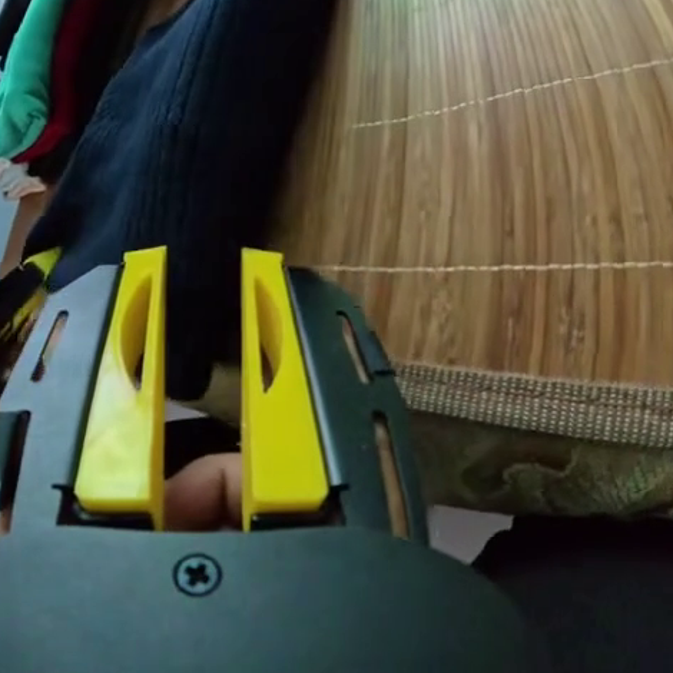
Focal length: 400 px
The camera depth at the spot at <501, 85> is thirteen centimetres.
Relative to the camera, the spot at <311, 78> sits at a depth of nineteen centimetres.
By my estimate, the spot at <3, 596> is four centimetres from the camera.
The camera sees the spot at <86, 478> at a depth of six centimetres.
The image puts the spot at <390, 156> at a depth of sixteen centimetres.
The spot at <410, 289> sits fifteen centimetres from the camera.
